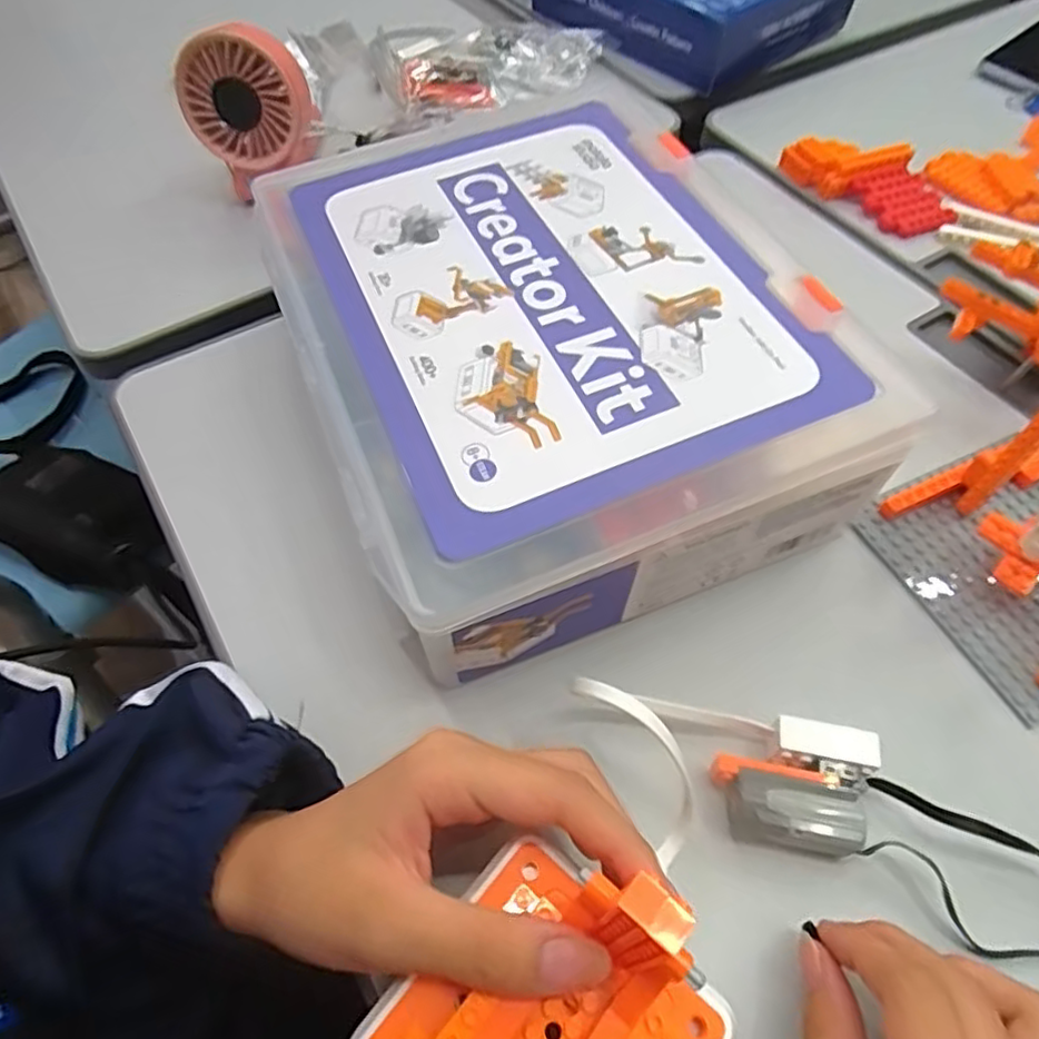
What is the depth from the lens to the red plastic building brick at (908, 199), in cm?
51.0
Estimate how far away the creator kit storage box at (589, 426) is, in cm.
35.8
